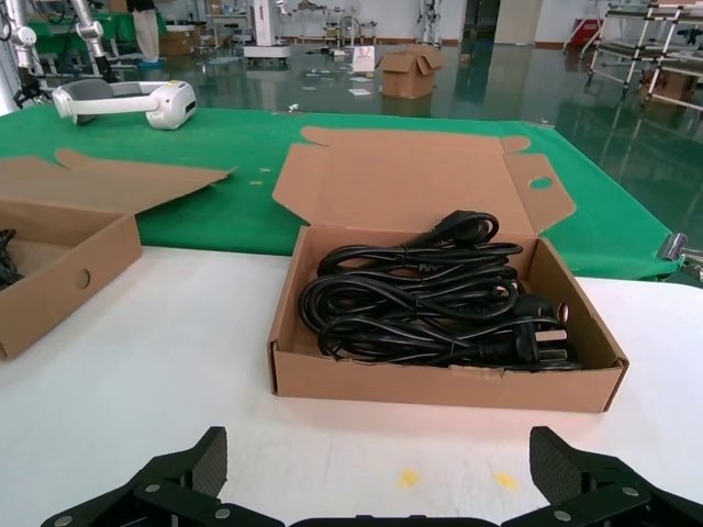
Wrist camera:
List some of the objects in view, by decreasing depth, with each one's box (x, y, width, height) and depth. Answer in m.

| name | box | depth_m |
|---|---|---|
| green tablecloth | [30, 12, 137, 43] | 4.666 |
| open cardboard box | [377, 45, 70, 55] | 3.731 |
| white VR headset | [52, 79, 145, 51] | 0.793 |
| green tablecloth | [0, 105, 677, 174] | 0.517 |
| open cardboard box | [267, 127, 361, 285] | 0.499 |
| open cardboard box | [0, 150, 228, 209] | 0.475 |
| black power cable | [0, 229, 23, 61] | 0.392 |
| black power cable | [298, 211, 281, 159] | 0.365 |

